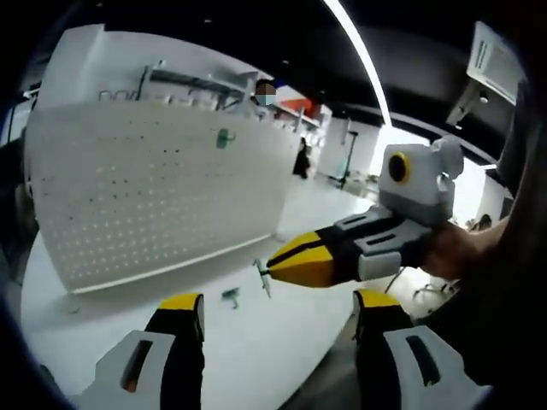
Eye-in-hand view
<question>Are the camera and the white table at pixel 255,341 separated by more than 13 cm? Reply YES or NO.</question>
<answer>YES.</answer>
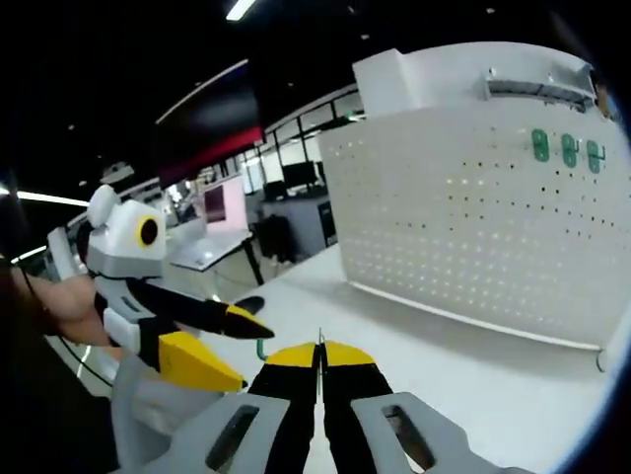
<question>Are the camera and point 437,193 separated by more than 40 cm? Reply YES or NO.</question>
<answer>NO.</answer>
